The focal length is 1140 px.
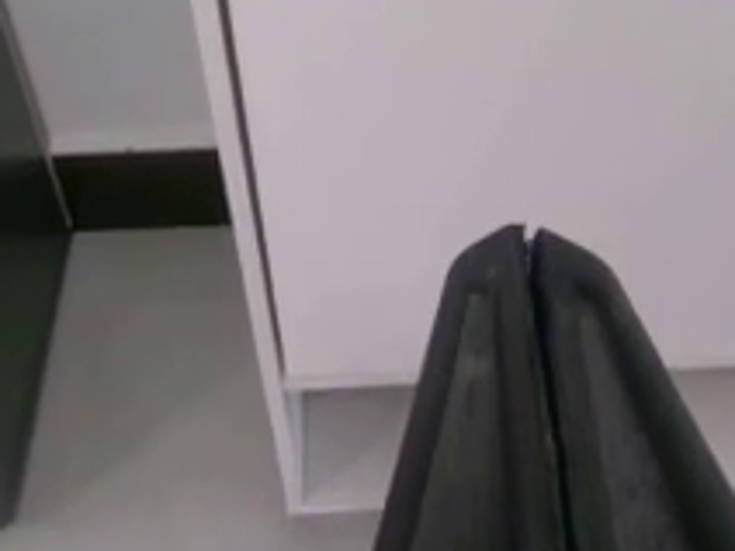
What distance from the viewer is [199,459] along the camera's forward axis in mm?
719

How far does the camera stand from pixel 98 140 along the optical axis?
80.5cm

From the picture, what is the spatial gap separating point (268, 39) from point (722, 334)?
29.0cm

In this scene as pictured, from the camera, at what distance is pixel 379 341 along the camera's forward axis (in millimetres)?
565

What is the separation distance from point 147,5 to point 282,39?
32.3cm

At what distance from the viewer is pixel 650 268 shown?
536 mm

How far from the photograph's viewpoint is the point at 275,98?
0.454 meters

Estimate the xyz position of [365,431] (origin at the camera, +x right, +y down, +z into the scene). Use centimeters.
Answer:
(0.0, 9.8, 70.3)

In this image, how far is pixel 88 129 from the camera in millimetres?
797

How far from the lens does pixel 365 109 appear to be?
0.459m

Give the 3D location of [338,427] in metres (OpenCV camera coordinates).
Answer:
(-0.017, 0.096, 0.704)

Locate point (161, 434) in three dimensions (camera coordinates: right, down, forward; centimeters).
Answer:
(-13.2, 10.4, 73.2)

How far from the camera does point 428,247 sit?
519 mm

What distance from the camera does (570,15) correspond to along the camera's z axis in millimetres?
432
